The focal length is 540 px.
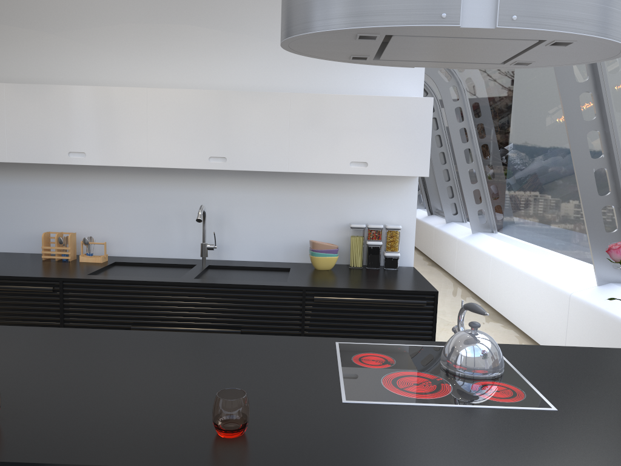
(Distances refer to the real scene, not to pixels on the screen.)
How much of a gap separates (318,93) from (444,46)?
1.88 metres

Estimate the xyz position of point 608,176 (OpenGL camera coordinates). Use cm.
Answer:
(230, 44, -416)

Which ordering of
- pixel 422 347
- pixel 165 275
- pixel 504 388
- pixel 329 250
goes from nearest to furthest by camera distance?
pixel 504 388, pixel 422 347, pixel 165 275, pixel 329 250

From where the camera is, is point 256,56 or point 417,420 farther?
point 256,56

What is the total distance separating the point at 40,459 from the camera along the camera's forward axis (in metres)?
1.24

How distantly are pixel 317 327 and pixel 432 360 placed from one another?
4.24ft

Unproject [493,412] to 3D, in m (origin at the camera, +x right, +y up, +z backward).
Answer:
(0.54, -0.52, -1.57)

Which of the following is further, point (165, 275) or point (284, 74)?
point (284, 74)

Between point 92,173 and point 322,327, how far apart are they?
6.78ft

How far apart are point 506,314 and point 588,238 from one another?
1684 mm

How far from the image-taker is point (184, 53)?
3812 millimetres

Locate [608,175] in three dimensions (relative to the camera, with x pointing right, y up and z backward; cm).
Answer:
(230, 45, -416)

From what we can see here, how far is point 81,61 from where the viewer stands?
383cm

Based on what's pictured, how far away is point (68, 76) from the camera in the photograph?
3839 mm

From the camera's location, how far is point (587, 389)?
176 centimetres

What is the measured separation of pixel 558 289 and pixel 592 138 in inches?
50.2

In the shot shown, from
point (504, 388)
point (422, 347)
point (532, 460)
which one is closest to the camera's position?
point (532, 460)

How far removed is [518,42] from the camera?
1.60 meters

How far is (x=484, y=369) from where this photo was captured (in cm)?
183

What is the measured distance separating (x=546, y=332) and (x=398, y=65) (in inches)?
138

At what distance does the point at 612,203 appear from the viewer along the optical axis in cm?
418

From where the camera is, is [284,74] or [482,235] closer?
[284,74]

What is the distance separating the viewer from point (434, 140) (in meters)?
9.08
